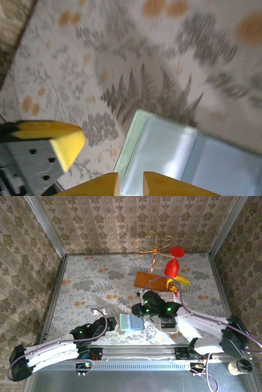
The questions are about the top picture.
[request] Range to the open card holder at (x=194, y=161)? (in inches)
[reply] 9 in
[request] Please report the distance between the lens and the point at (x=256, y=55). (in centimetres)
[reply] 21 cm
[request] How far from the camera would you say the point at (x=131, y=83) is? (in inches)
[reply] 12 in
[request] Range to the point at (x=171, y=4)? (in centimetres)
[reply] 29 cm
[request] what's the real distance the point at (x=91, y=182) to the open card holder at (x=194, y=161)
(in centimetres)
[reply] 17 cm
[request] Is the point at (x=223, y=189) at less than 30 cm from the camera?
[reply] Yes
